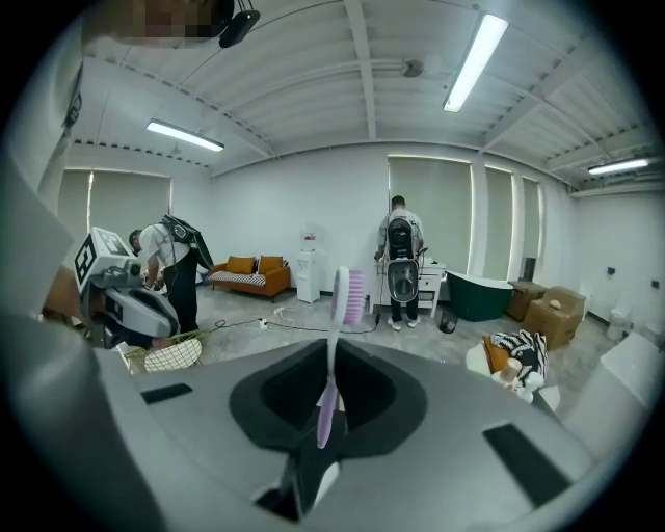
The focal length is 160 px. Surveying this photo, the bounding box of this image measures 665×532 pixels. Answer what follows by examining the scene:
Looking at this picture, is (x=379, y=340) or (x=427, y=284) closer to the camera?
(x=379, y=340)

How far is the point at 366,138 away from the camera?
2.028 meters

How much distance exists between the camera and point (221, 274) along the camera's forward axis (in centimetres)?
277.6

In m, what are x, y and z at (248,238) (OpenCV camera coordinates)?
(-1.742, -0.535, 3.033)

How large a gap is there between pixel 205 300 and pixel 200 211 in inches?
81.65

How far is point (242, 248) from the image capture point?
311.7 centimetres

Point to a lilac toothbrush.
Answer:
(335,337)

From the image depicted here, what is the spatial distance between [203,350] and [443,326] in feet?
9.219

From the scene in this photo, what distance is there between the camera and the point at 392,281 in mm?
1662

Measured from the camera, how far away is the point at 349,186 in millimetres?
2418

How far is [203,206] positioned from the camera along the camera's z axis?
2927 mm

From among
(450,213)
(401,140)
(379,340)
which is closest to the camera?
(379,340)

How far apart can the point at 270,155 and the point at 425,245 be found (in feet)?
10.345

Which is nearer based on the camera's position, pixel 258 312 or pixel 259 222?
pixel 258 312

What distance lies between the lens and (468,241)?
216.7 centimetres

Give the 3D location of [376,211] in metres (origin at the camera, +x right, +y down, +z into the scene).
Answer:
(0.718, -0.848, 2.401)

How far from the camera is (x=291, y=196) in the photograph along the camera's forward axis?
2671mm

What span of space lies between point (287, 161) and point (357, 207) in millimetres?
1600
